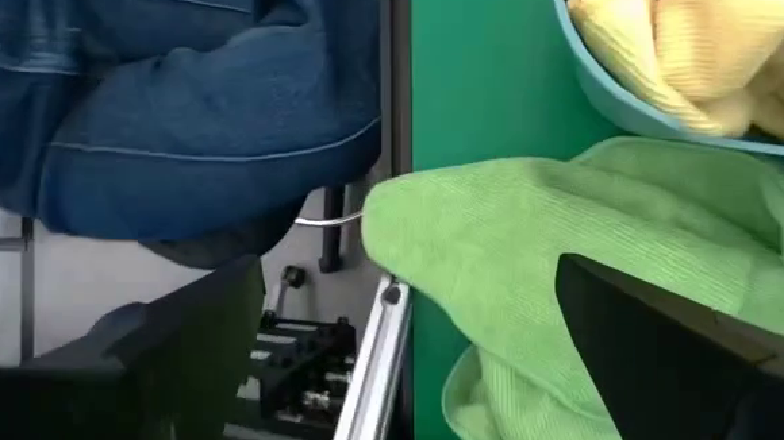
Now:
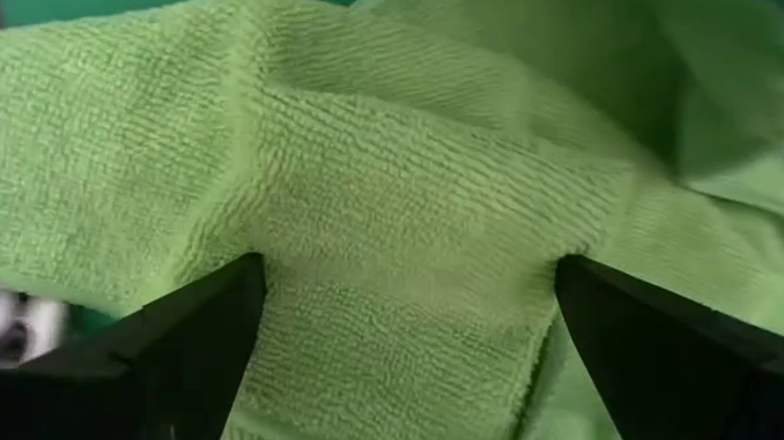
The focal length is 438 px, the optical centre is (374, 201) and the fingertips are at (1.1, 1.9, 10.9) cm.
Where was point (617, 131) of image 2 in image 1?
[740, 233]
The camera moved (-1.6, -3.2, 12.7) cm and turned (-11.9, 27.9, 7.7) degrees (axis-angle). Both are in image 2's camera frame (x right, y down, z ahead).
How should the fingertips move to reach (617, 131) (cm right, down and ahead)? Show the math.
Match in image 1: (740, 233)
Lens distortion: small
With the camera's turn undone = (740, 233) rotated by (11.9, -27.9, -7.7) degrees = (465, 116)
Parallax in x = 465 − 617 = -152 px
Pixels from centre = 465 − 374 = 91 px
Depth = (focal length × move right − pixels from centre × move ahead) ÷ parallax = (438 × (-1.6) − 91 × 12.7) ÷ (-152) = (-700.8 − 1155.7) ÷ (-152) = -1856.5 ÷ (-152) = 12.2 cm
Right of the camera = (x − centre x) × depth ÷ focal length = (617 − 374) × 12.2 ÷ 438 = 6.8 cm
Down from the camera = (y − centre y) × depth ÷ focal length = (131 − 201) × 12.2 ÷ 438 = -1.9 cm
From the fingertips = (right, down, depth) − fingertips = (6.8, -1.9, 12.2) − (1.1, 1.9, 10.9) = (5.7, -3.8, 1.3) cm
Between the fingers? no
